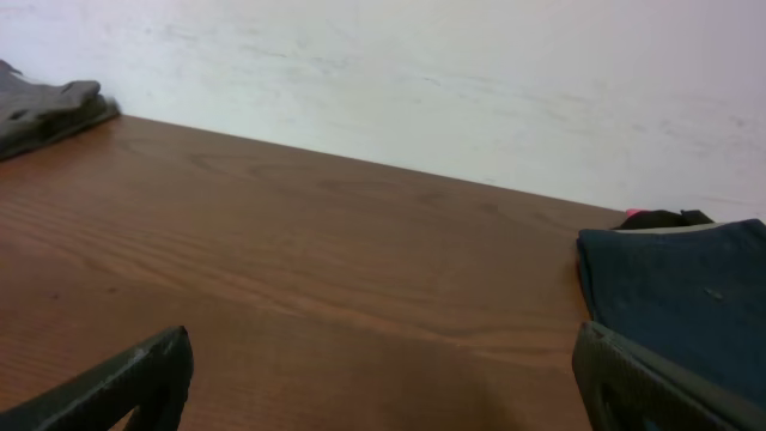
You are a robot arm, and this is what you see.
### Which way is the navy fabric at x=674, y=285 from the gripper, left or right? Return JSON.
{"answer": "right"}

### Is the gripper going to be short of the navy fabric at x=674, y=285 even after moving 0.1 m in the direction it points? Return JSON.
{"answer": true}

